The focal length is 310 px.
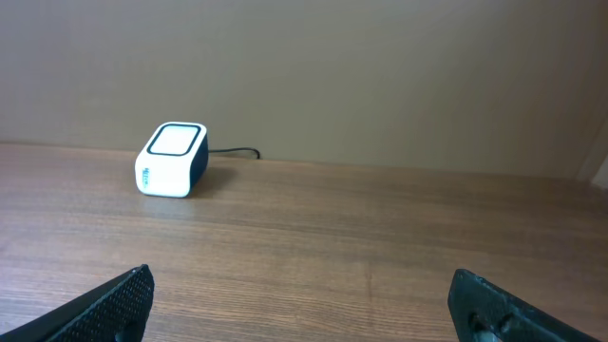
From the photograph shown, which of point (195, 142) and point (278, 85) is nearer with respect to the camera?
point (195, 142)

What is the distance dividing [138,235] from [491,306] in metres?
0.424

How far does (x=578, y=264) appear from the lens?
393 millimetres

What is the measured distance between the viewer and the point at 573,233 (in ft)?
1.493

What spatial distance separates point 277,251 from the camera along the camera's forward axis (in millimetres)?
389

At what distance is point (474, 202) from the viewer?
52.2cm

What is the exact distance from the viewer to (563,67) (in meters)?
0.540

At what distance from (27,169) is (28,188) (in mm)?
91

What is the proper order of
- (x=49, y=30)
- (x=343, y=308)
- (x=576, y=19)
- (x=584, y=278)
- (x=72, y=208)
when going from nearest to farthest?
(x=343, y=308), (x=584, y=278), (x=72, y=208), (x=576, y=19), (x=49, y=30)

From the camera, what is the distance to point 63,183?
0.520 m

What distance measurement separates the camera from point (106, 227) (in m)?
0.416

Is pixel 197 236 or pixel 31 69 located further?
pixel 31 69

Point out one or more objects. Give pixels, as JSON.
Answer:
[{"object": "black cable", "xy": [241, 149]}]

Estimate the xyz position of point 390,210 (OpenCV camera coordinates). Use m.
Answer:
(0.143, 0.065, 0.490)

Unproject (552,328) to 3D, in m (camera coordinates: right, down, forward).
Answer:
(0.050, 0.031, 0.060)

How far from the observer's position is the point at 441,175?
0.618 meters

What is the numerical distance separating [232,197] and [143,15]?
1.190ft

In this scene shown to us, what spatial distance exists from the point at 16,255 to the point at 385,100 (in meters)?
0.590
